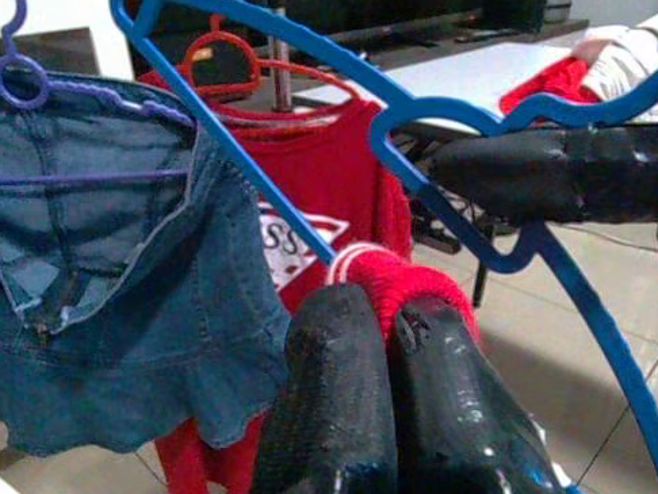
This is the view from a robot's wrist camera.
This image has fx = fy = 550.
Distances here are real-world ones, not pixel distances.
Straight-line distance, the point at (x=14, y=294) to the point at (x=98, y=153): 0.128 m.
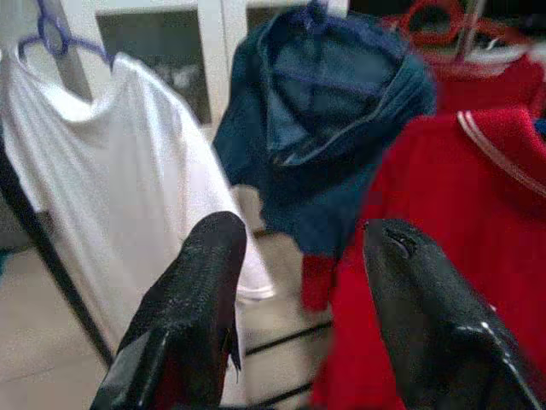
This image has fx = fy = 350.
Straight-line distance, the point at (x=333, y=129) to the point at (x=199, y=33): 0.521 m.
